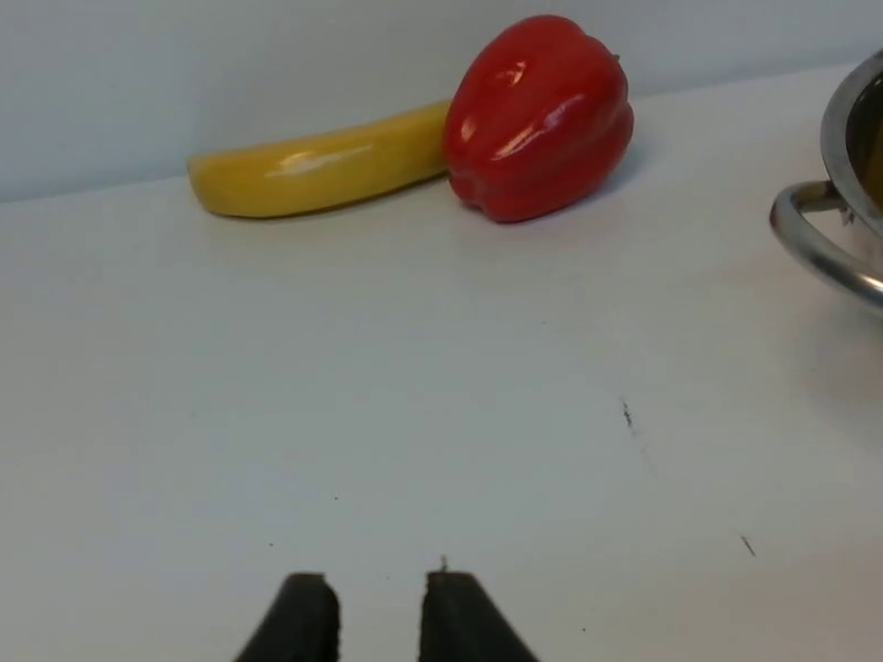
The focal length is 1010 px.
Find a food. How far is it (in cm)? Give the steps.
Pixel: (539, 113)
Endpoints: (476, 206), (597, 41)
Size in pixels = sqrt((597 - 476)**2 + (206 - 41)**2) = 205 px
Real size ~ 8.7 cm
Distance from the camera = focal length * real size / size in pixels = 1010 * 8.7 / 205 = 42.9 cm
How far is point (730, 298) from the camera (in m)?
0.401
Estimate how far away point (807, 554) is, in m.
0.299
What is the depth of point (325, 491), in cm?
34.7
